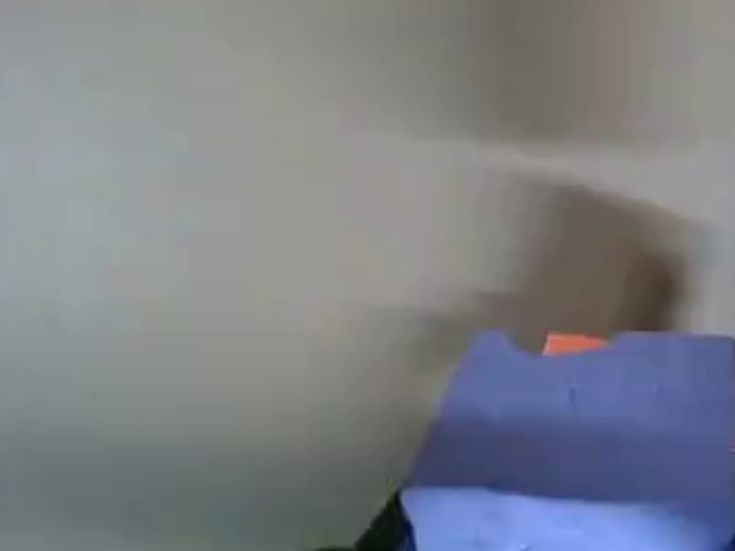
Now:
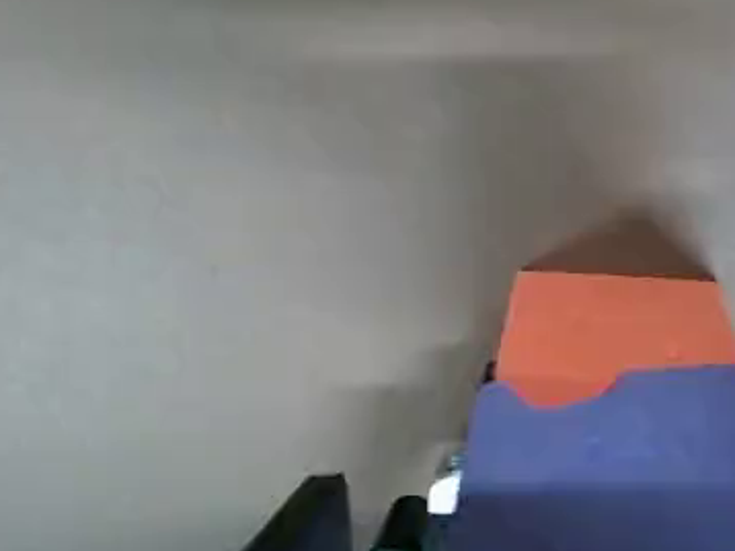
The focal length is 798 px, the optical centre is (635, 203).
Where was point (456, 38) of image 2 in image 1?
[614, 67]
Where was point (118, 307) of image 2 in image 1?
[306, 223]
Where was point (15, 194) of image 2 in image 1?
[249, 124]
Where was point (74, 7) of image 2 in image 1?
out of view
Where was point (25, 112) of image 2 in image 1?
[272, 64]
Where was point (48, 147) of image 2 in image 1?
[283, 93]
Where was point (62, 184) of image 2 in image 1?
[287, 122]
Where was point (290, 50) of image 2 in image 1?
[486, 53]
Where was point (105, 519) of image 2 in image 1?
[257, 383]
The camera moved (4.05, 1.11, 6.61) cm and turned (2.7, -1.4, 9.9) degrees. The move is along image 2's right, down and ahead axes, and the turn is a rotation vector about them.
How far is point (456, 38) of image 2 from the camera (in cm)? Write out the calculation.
Match in image 1: (614, 67)
Lens distortion: small
Corrected for the turn = (614, 67) rotated by (-2.7, 1.4, -9.9) degrees = (614, 109)
Disparity in x = 614 - 456 = 158 px
Pixels from centre = 614 - 635 = -21 px
Depth = (focal length * move right - pixels from centre * move ahead) / disparity = (798 * 4.05 - (-21) * 6.61) / 158 = (3231.9 - (-138.81)) / 158 = 3370.71 / 158 = 21.3 cm
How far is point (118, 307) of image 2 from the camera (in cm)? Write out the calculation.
Match in image 1: (306, 223)
Lens distortion: small
Corrected for the turn = (306, 223) rotated by (-2.7, 1.4, -9.9) degrees = (339, 314)
Disparity in x = 339 - 118 = 221 px
Pixels from centre = 339 - 635 = -296 px
Depth = (focal length * move right - pixels from centre * move ahead) / disparity = (798 * 4.05 - (-296) * 6.61) / 221 = (3231.9 - (-1956.56)) / 221 = 5188.46 / 221 = 23.5 cm
